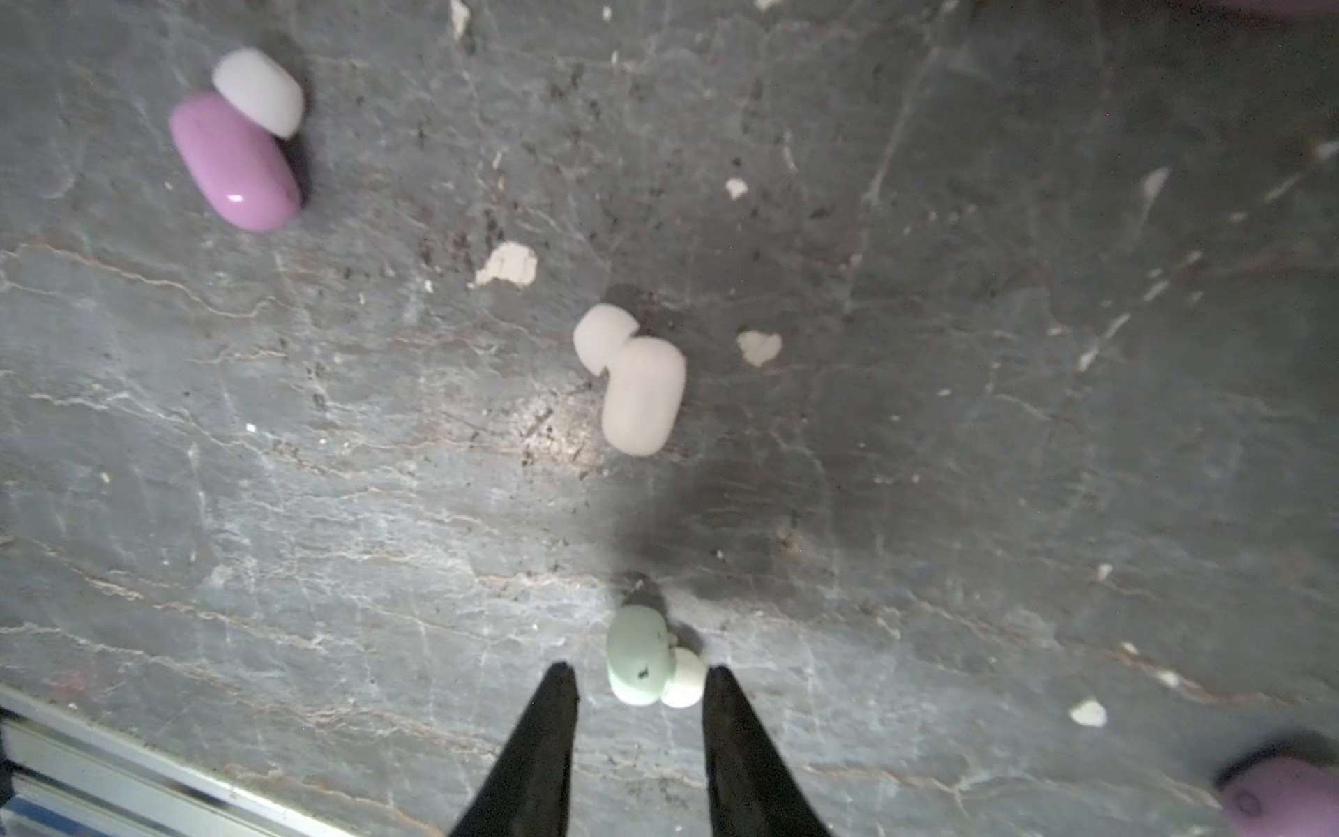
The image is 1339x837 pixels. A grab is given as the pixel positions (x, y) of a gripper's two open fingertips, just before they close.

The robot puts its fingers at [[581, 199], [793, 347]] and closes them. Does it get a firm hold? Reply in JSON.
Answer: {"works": false, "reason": "misses"}

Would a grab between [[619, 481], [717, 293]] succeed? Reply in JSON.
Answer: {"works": true}

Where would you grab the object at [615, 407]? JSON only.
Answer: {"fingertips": [[530, 306], [725, 440]]}

